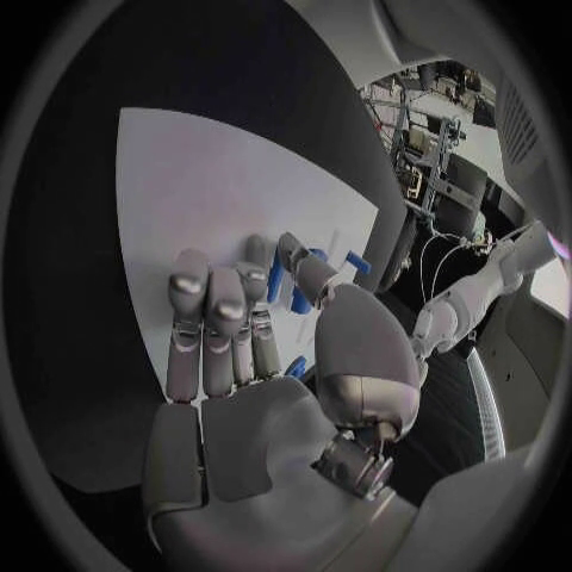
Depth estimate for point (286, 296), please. around 20.2 cm
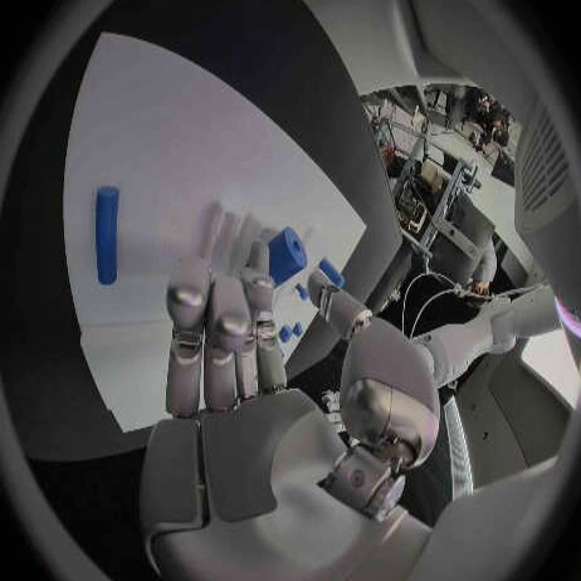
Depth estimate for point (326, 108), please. around 12.2 cm
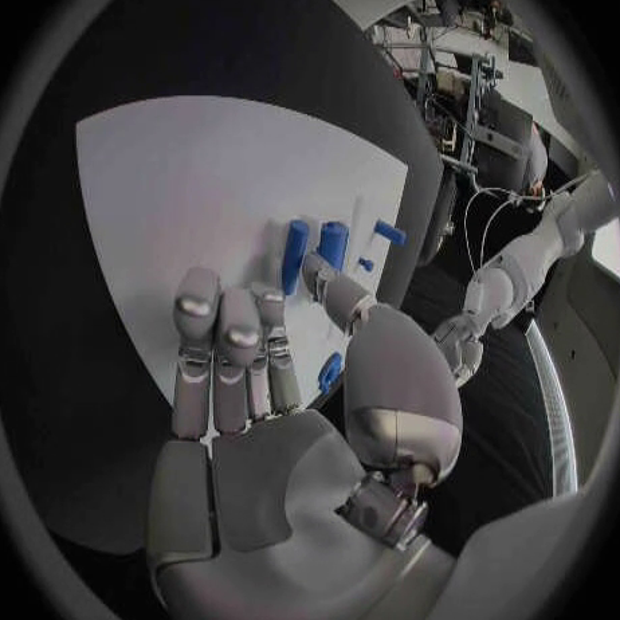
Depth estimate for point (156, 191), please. around 6.4 cm
